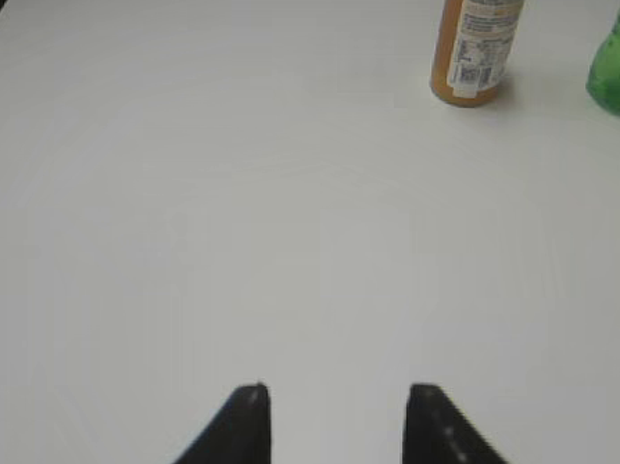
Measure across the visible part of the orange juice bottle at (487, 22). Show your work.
Real size ≈ 5.0 cm
Opposite edges: (441, 13), (516, 28)
Apparent size = sqrt((516 - 441)^2 + (28 - 13)^2) = 76 px
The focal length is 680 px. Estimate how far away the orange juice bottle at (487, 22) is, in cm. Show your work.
Distance = focal length * real size / apparent size = 680 * 5.0 / 76 = 44.7 cm
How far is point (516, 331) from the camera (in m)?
0.38
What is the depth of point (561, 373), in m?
0.36
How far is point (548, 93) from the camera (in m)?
0.51
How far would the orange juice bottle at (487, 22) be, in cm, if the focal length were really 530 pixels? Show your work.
Distance = focal length * real size / apparent size = 530 * 5.0 / 76 = 34.9 cm
